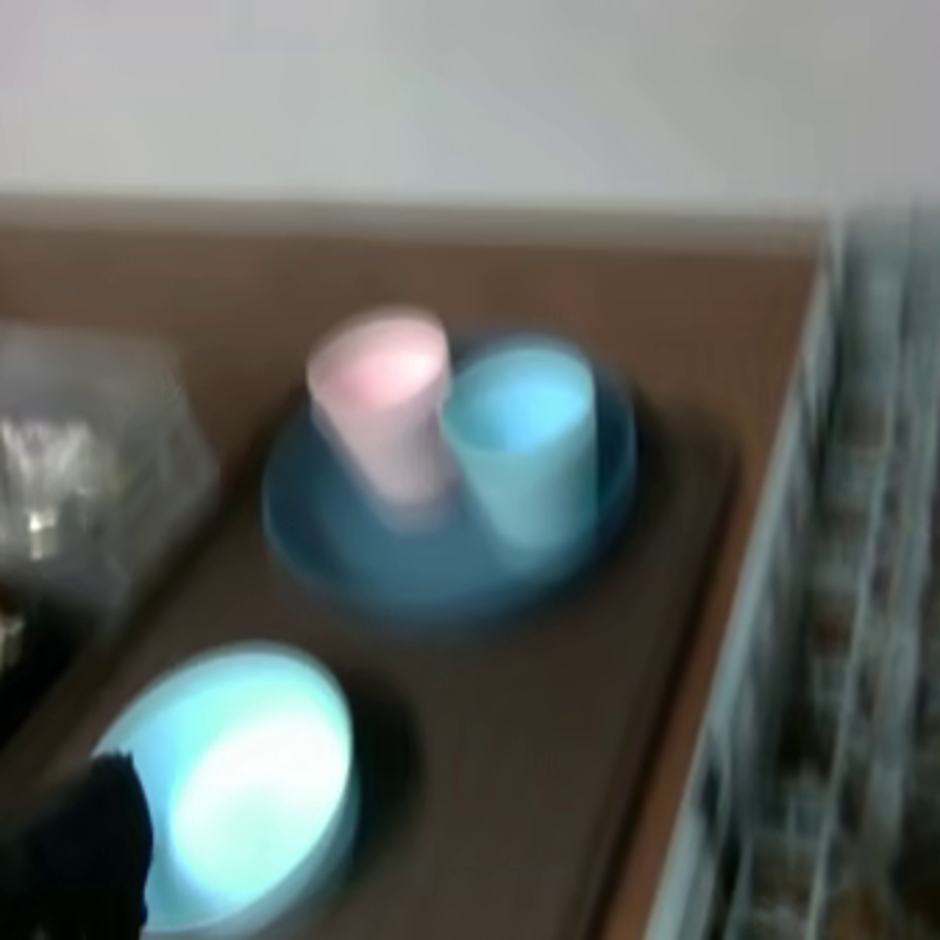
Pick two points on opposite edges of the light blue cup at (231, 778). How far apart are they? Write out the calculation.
Actual size ≈ 12.0 cm
Opposite edges: (210, 653), (257, 927)
Apparent size = √((257 − 210)² + (927 − 653)²) = 278 px
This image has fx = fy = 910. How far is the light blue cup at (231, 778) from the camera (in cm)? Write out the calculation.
Depth = focal length × actual size / apparent size = 910 × 12.0 / 278 = 39.3 cm
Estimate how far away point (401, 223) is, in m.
0.754
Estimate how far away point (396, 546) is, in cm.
49.8
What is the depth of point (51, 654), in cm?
47.7
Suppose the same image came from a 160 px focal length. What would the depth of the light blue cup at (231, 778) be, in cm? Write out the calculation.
Depth = focal length × actual size / apparent size = 160 × 12.0 / 278 = 6.9 cm
